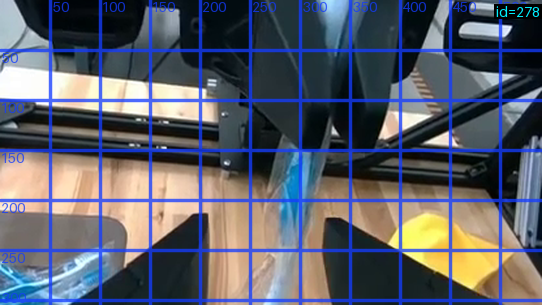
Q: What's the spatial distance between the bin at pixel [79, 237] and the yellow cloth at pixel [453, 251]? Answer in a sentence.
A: Taking depth into account, the bin at pixel [79, 237] and the yellow cloth at pixel [453, 251] are 43.0 centimetres apart.
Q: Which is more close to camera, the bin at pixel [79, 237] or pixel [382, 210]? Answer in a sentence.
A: The nearer to the camera, of the bin at pixel [79, 237] and pixel [382, 210], is the bin at pixel [79, 237].
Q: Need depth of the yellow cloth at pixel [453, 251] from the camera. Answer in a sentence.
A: The yellow cloth at pixel [453, 251] appears at a camera distance of 53.0 centimetres.
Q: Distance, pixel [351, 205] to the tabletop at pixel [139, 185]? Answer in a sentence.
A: Between pixel [351, 205] and the tabletop at pixel [139, 185], the distance is 29.0 centimetres.
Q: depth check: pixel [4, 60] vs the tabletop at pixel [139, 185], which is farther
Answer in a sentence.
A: Of pixel [4, 60] and the tabletop at pixel [139, 185], the one farther from the camera is pixel [4, 60].
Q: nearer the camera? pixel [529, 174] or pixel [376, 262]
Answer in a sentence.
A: Between pixel [376, 262] and pixel [529, 174], the nearer to the camera turns out to be pixel [376, 262].
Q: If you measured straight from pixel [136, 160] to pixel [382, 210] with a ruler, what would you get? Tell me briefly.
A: Pixel [136, 160] and pixel [382, 210] sit about 34.8 centimetres from each other.
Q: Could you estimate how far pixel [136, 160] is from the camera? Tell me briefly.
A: The distance from the camera to pixel [136, 160] is 56.3 centimetres.
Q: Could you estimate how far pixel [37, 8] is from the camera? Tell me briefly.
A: Pixel [37, 8] lies at roughly 13.5 centimetres from the camera.
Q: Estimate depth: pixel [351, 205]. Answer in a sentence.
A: From the viewpoint of this photo, pixel [351, 205] is 59.7 centimetres away.
